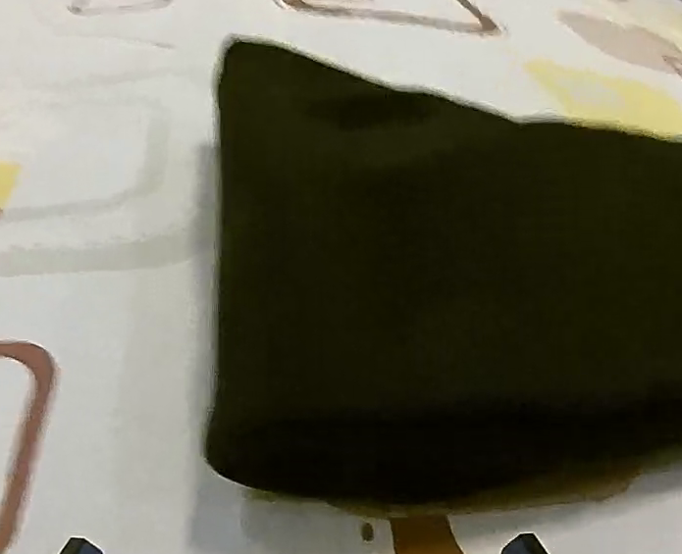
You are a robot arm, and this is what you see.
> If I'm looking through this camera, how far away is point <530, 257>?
Looks like 8.2 inches.
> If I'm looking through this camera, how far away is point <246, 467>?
Looks like 6.1 inches.
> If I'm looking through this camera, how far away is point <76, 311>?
Looks like 8.9 inches.
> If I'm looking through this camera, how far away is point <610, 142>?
Looks like 11.0 inches.
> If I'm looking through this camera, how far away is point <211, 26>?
Looks like 20.1 inches.
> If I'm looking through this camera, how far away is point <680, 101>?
Looks like 21.4 inches.
